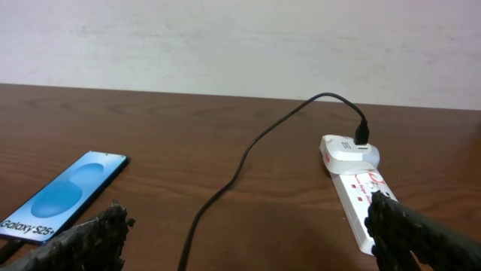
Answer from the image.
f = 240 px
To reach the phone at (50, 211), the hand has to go left.
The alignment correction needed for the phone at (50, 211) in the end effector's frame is 0.223 metres left and 0.130 metres down.
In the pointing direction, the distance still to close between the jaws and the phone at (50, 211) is 0.149 metres.
